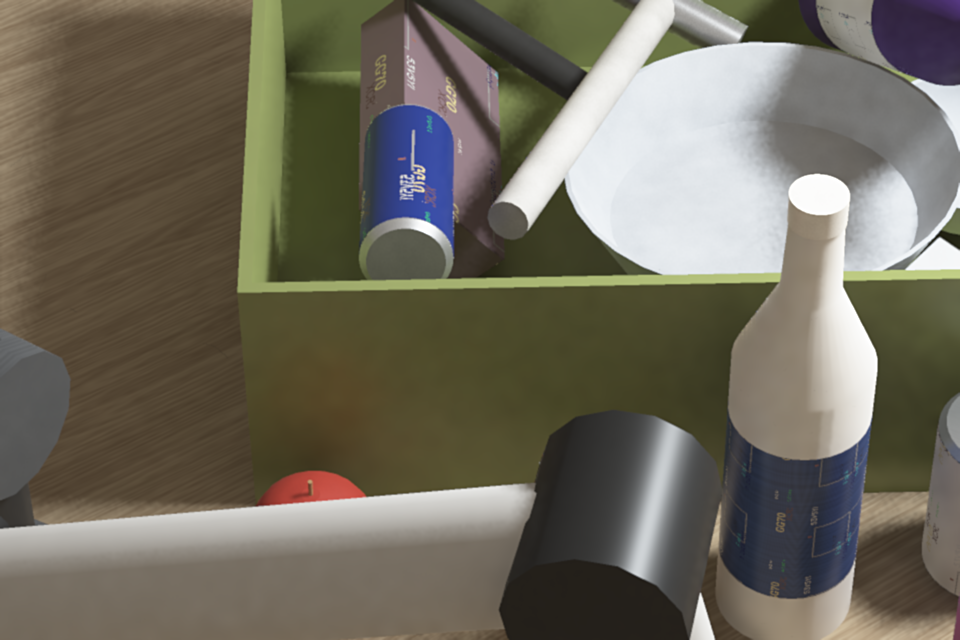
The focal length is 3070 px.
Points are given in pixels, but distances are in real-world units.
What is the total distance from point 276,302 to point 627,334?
19.4 centimetres

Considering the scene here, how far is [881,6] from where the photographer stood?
1812 millimetres

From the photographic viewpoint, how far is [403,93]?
1.901 metres

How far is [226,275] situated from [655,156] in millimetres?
279

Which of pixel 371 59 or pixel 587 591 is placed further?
pixel 371 59

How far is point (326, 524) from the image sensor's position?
1205 mm

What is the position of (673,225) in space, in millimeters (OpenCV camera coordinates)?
(117, -57, 1855)

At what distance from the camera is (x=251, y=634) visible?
1223 millimetres

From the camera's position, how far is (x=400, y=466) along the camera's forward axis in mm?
1761

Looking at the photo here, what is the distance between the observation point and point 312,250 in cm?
193.5

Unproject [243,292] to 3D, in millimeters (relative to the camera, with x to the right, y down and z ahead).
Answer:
(-128, -15, 1664)

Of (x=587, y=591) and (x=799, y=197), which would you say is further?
(x=799, y=197)

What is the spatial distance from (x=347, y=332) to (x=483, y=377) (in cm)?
8.3

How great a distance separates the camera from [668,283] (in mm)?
1666

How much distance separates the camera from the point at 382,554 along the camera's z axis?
3.896 feet

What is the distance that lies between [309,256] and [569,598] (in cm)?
81.3
